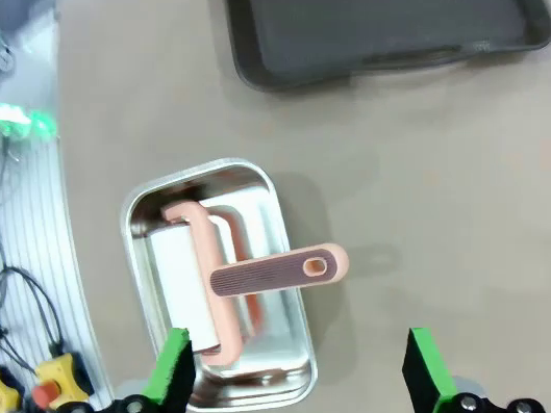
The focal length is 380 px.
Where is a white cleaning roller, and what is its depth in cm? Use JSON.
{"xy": [175, 257], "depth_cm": 28.6}
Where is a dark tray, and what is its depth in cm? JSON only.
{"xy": [296, 35], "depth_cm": 30.2}
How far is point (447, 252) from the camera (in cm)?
29.5
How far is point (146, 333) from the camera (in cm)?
34.2
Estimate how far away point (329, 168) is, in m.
0.307
